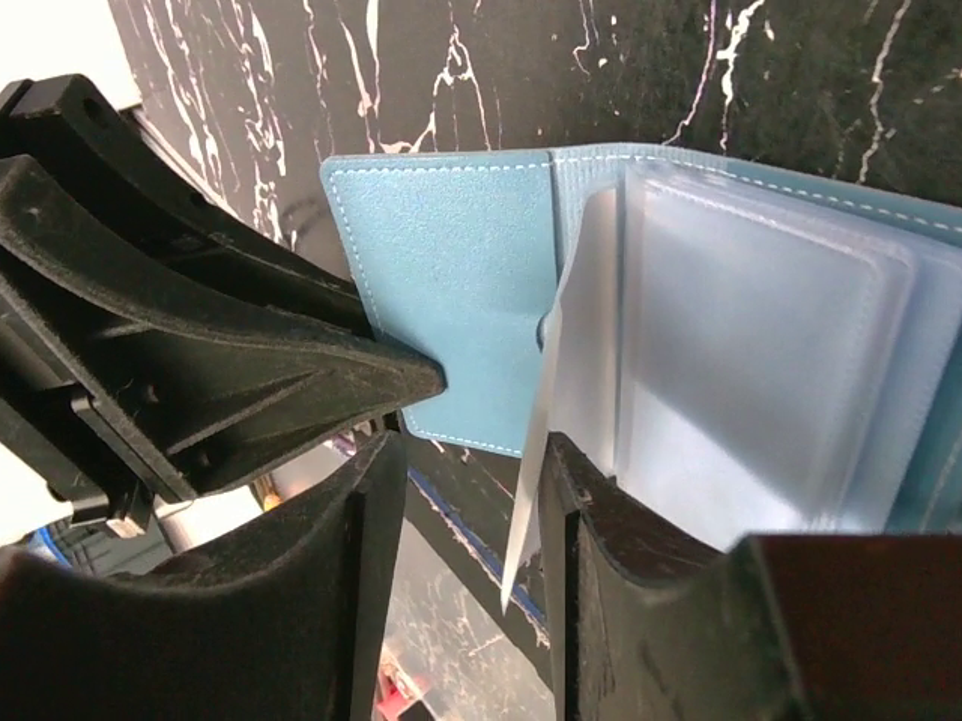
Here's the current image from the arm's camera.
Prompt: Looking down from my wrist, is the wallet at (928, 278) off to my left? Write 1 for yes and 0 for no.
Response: 0

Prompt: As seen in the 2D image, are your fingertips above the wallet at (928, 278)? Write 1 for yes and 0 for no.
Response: 0

